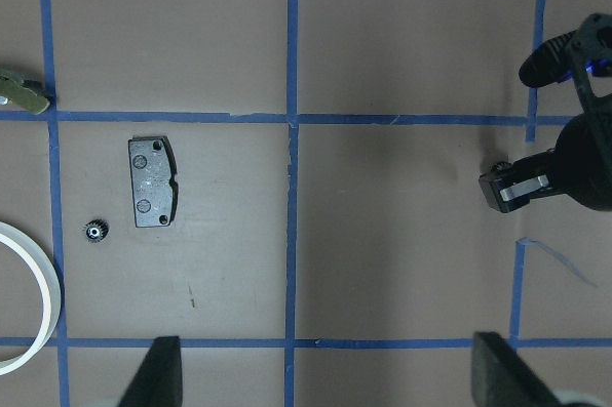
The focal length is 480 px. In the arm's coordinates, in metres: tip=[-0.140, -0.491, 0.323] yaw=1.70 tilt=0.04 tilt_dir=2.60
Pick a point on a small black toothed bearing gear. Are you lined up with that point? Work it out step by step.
Small black toothed bearing gear: at (97, 228)
Going straight down, the gripper lands at: (293, 202)
Offset right in the picture ≈ -0.198 m
Offset up in the picture ≈ -0.021 m
Picture right, in the arm's axes = (cos(yaw), sin(yaw)) = (cos(1.70), sin(1.70)) = (-0.129, 0.992)
Picture up, in the arm's axes = (-sin(yaw), cos(yaw)) = (-0.992, -0.129)
Move = offset right × picture right + offset up × picture up = -0.198 × (-0.129, 0.992) + (-0.021) × (-0.992, -0.129) = (0.046, -0.194) m
Target = tip + move = (-0.140, -0.491) + (0.046, -0.194) = (-0.094, -0.685) m
Distance to move = √(0.046² + (-0.194)²) = 0.199 m
Lined up (within 0.02 m)? 0.199 ≥ 0.02, so no
